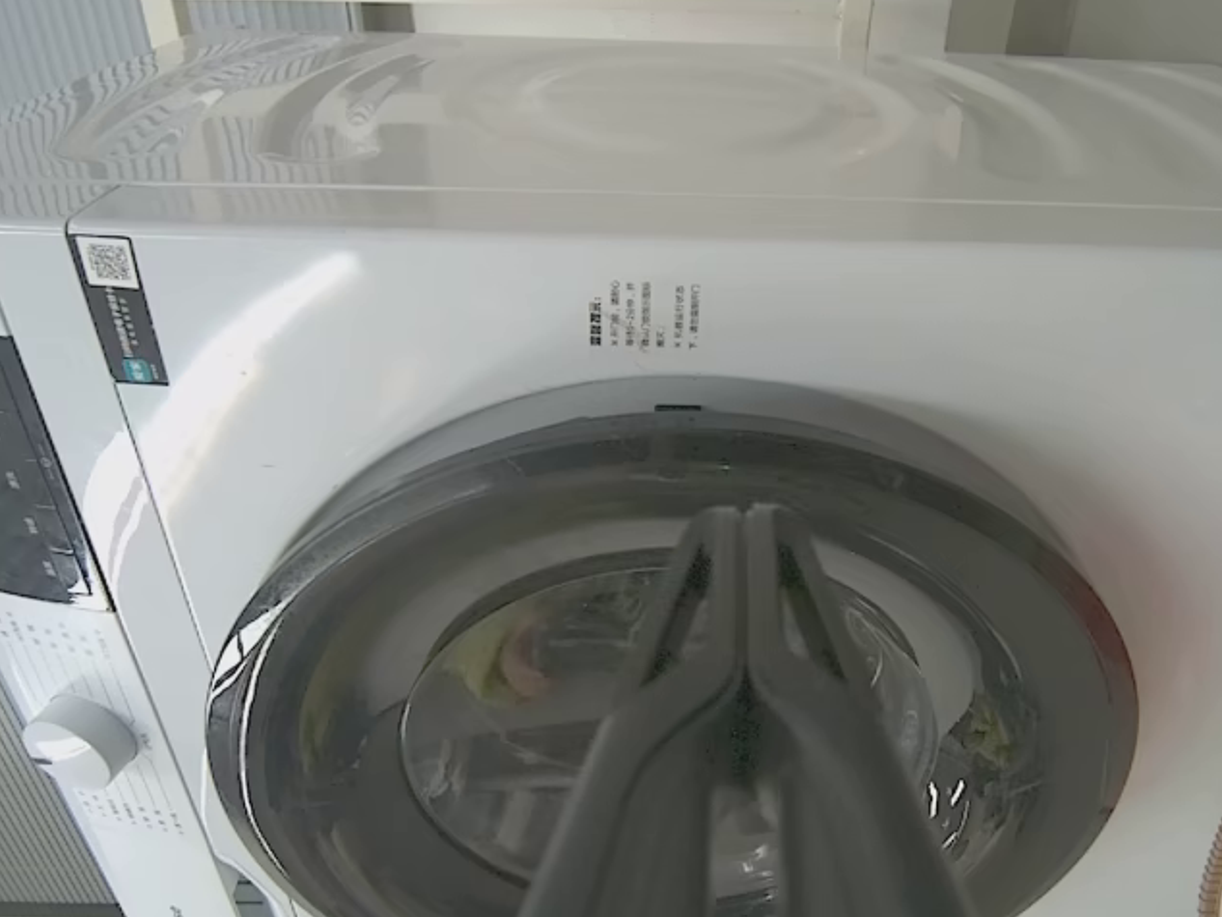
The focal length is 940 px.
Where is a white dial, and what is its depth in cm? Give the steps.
Position in the image: (76, 738)
Edges: (45, 709), (112, 776)
Apparent size = √((112 − 45)² + (776 − 709)²) = 95 px
Real size ≈ 4.8 cm
Distance from the camera = focal length × real size / apparent size = 940 × 4.8 / 95 = 47.5 cm
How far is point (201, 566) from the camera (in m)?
0.422
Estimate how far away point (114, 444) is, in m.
0.390
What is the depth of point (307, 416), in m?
0.380
